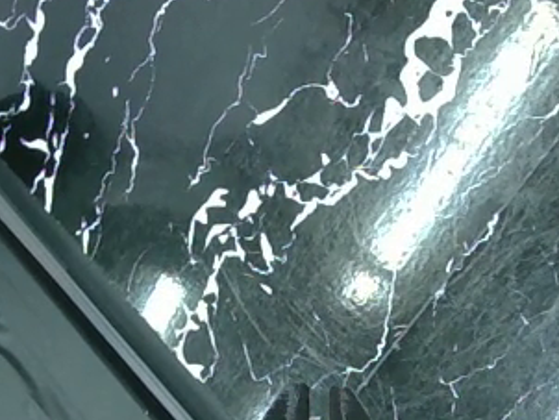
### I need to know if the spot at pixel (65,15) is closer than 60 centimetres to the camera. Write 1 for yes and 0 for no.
1

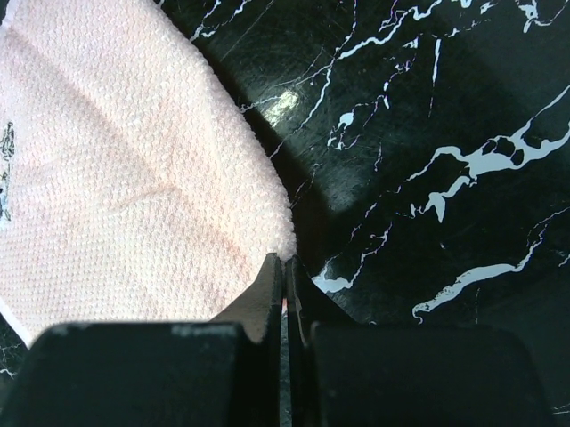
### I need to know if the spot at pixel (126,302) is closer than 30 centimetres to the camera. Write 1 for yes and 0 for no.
1

